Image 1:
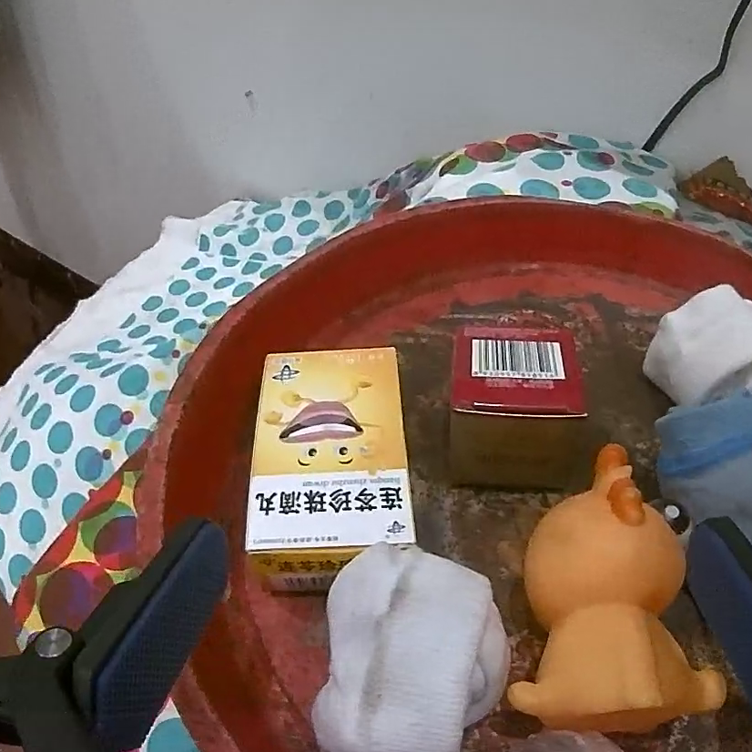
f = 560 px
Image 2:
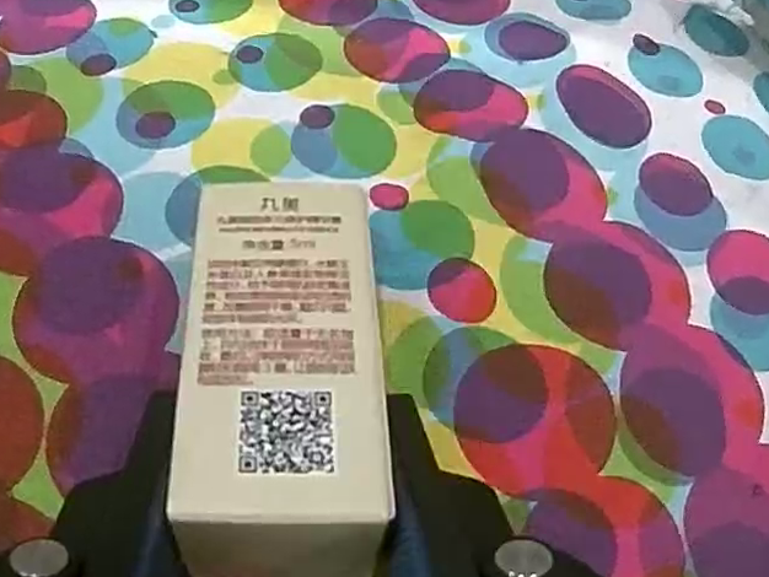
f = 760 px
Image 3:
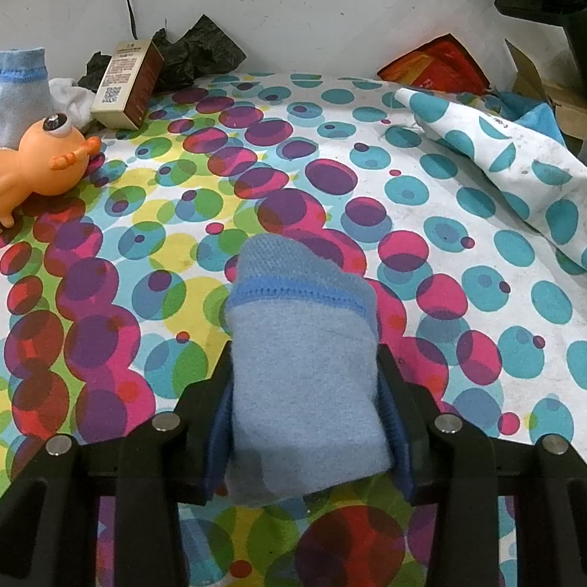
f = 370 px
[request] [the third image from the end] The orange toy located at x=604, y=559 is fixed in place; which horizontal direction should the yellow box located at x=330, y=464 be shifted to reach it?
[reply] right
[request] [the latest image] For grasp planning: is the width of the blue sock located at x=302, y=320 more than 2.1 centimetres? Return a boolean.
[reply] true
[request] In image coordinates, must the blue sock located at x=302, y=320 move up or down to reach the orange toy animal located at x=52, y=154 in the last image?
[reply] up
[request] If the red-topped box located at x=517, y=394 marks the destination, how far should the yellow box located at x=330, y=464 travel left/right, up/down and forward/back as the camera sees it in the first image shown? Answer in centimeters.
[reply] right 5.9; up 2.2; forward 0.8
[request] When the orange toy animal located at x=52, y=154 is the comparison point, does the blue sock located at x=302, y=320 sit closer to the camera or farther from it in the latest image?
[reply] closer
